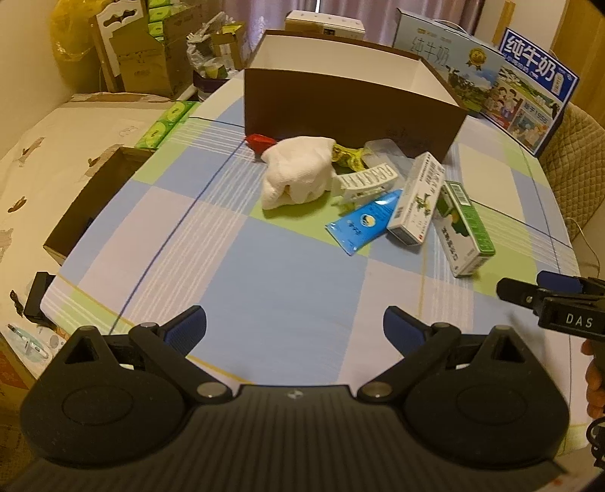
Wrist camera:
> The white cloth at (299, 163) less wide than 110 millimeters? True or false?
true
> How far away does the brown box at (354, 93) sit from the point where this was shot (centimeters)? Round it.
About 34 centimeters.
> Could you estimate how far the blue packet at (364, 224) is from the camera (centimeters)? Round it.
Roughly 33 centimeters from the viewpoint.
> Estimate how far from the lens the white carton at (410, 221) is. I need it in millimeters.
Its depth is about 303 millimeters.
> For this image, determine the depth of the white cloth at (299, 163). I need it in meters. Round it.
That's 0.30 meters.
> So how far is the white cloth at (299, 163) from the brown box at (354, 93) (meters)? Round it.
0.15 meters or so.
